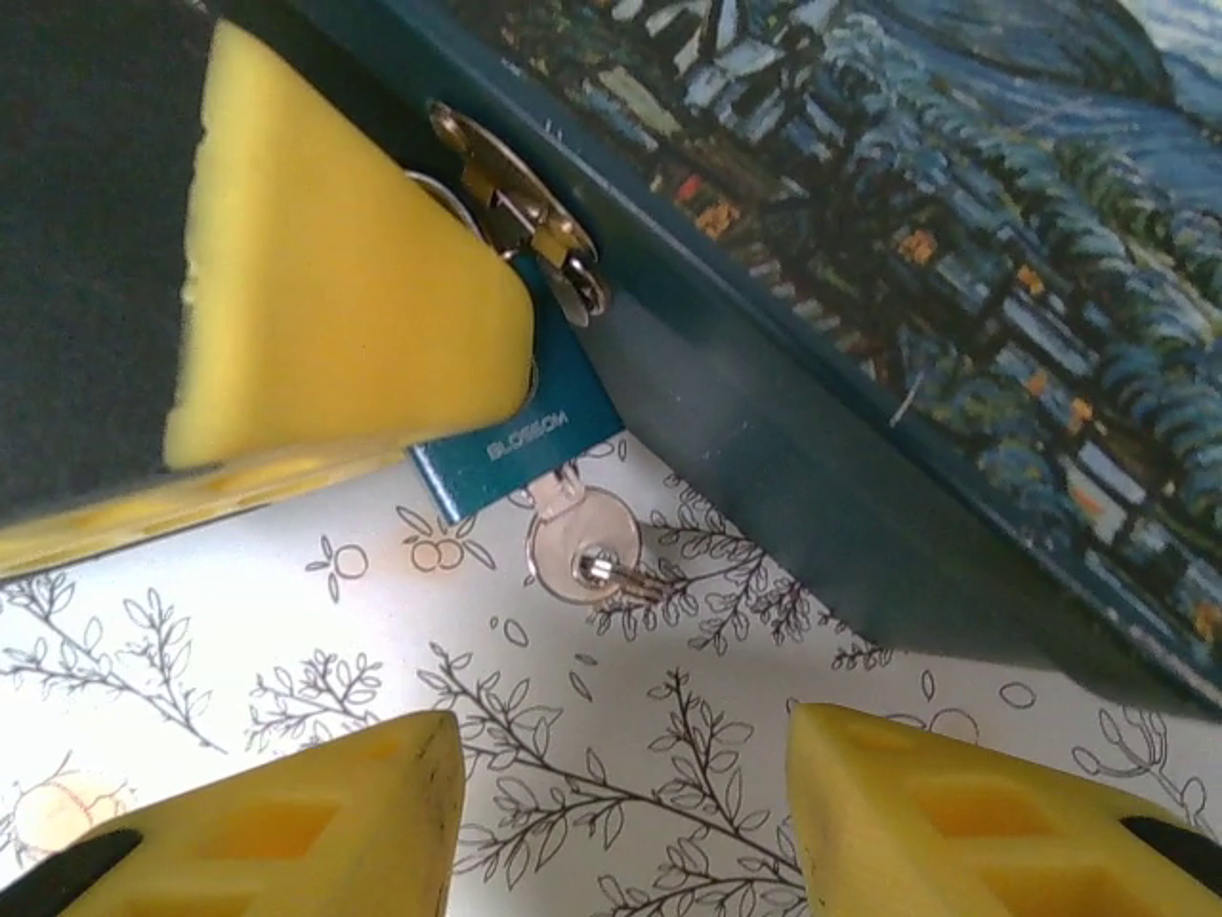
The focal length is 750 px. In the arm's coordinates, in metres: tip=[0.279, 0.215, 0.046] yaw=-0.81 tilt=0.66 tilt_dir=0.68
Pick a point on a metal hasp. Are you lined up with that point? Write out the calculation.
Metal hasp: at (524, 214)
Where the gripper would land if lowered straight down: (611, 712)
Offset right in the picture ≈ -0.012 m
Offset up in the picture ≈ 0.057 m
Picture right, in the arm's axes = (cos(yaw), sin(yaw)) = (cos(-0.81), sin(-0.81)) = (0.689, -0.724)
Picture up, in the arm's axes = (-sin(yaw), cos(yaw)) = (0.724, 0.689)
Move = offset right · picture right + offset up · picture up = -0.012 · (0.689, -0.724) + 0.057 · (0.724, 0.689) = (0.033, 0.048) m
Target = tip + move = (0.279, 0.215) + (0.033, 0.048) = (0.312, 0.263) m
Length of the move = √(0.033² + 0.048²) = 0.058 m
Lined up (within 0.02 m)? 0.058 ≥ 0.02, so no
